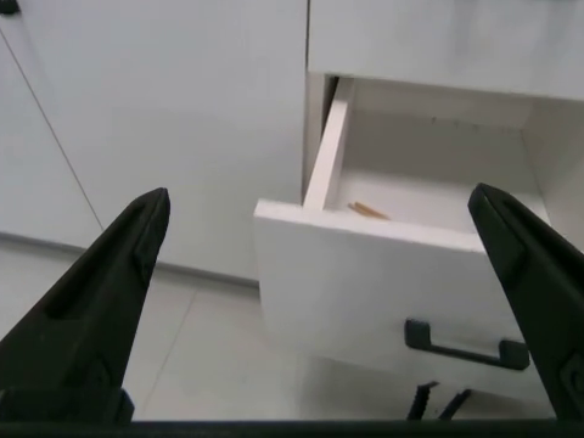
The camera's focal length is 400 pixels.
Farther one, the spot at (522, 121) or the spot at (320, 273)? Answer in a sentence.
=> The spot at (522, 121) sits farther back.
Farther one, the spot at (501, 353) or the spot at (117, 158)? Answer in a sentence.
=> The spot at (117, 158) sits farther back.
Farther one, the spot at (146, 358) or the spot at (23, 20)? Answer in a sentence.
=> The spot at (146, 358) sits farther back.
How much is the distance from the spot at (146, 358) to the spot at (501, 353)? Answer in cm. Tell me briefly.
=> 64.9 cm or so.
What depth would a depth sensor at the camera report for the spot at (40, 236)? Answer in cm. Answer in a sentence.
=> It's 78.0 cm away.
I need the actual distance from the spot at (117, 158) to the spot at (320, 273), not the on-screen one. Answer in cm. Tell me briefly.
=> Roughly 42.0 cm in a straight line.
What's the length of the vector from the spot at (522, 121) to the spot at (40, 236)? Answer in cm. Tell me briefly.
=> Straight line: 90.1 cm.
